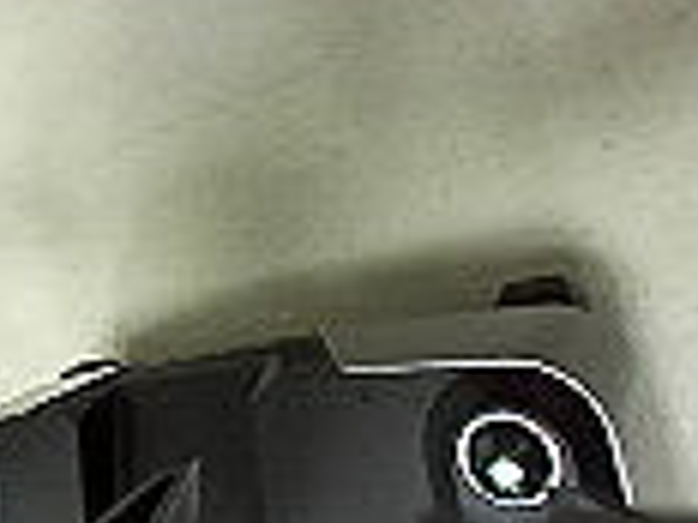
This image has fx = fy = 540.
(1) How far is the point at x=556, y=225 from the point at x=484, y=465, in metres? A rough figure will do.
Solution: Around 0.33 m.
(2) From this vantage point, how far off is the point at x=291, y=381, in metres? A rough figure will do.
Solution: Around 0.39 m.
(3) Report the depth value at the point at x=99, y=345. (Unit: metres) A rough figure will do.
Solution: Around 0.81 m.
